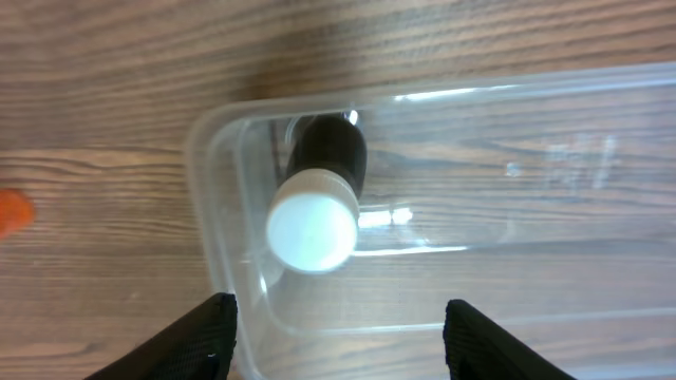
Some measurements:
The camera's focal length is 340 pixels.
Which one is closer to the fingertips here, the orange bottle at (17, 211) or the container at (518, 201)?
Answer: The container.
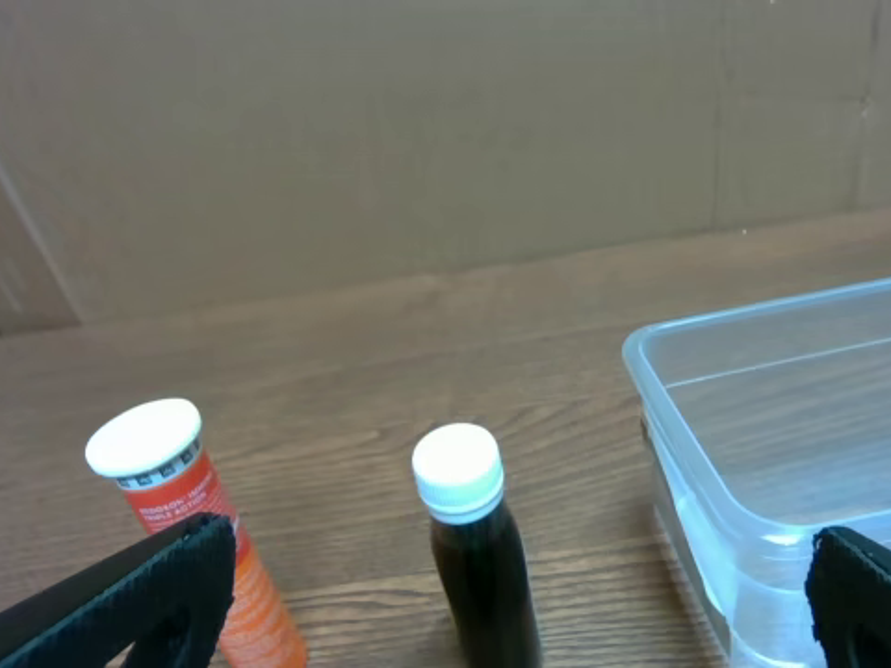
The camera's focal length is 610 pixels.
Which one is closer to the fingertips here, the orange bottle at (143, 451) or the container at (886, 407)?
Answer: The orange bottle.
